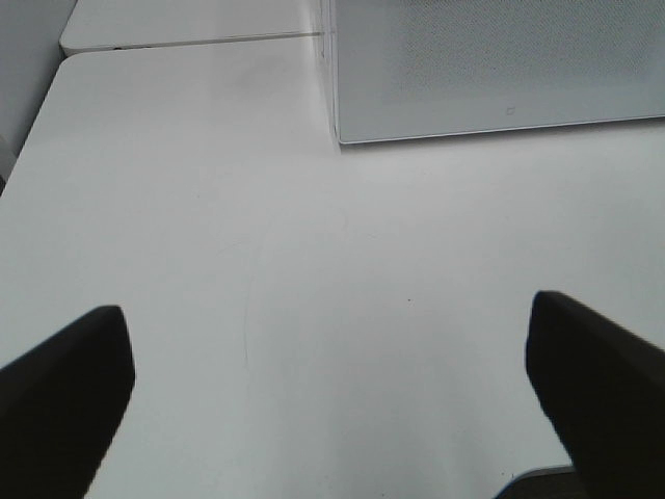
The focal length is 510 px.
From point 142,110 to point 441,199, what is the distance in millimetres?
372

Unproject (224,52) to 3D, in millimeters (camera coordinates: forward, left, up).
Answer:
(699, 143, 236)

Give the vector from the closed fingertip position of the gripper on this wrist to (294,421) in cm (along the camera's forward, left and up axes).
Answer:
(24.9, 2.6, -10.8)

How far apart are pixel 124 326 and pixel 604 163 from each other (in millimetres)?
530

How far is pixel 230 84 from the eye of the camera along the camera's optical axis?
2.129 feet

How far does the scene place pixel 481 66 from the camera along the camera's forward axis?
18.99 inches

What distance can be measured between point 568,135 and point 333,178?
0.260 m

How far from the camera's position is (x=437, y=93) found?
19.75 inches

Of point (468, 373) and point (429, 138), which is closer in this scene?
point (468, 373)

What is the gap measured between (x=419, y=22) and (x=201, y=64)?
1.137ft

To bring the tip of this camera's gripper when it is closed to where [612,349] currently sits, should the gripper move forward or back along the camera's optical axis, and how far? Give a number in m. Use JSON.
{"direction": "back", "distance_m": 0.029}

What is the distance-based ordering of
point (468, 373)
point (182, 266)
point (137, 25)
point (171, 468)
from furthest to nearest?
point (137, 25)
point (182, 266)
point (468, 373)
point (171, 468)

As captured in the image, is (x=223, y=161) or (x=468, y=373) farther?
(x=223, y=161)

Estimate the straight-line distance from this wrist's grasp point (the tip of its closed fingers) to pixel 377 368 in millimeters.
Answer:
286

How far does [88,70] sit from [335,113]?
37.4 centimetres

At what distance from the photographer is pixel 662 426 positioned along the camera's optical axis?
0.261ft

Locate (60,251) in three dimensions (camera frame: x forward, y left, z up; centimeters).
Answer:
(48.4, 25.2, -2.3)

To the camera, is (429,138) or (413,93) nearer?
(413,93)

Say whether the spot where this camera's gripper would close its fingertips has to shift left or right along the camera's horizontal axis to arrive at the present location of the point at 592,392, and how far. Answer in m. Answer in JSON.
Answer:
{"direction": "right", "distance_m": 0.050}

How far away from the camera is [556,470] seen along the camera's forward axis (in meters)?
0.343

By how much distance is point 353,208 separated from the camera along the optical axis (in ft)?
1.650

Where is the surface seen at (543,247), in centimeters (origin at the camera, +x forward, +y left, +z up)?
(46.1, -19.1, -1.9)

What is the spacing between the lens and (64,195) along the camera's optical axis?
531 millimetres

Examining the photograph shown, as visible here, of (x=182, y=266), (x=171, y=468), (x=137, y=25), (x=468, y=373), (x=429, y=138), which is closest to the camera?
(x=171, y=468)

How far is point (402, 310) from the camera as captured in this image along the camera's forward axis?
42.6 cm

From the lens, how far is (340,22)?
434 mm

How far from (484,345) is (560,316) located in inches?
12.29
